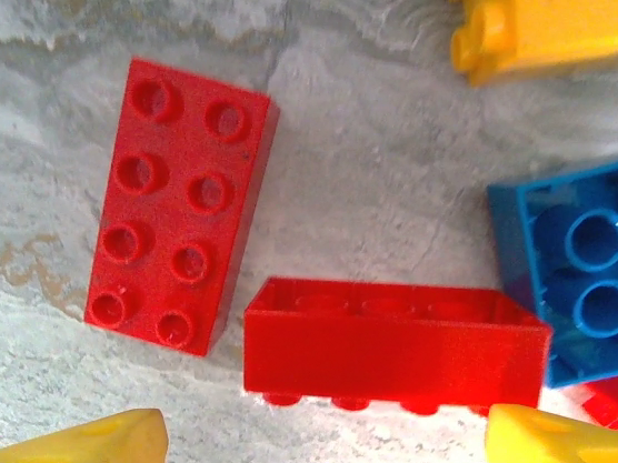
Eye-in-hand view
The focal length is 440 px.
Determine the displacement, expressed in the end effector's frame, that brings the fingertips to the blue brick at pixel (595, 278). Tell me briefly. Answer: Shift 6.3 cm right, 2.6 cm up and 2.1 cm forward.
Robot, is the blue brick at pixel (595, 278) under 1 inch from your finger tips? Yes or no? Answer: No
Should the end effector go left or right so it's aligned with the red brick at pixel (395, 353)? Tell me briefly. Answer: Right!
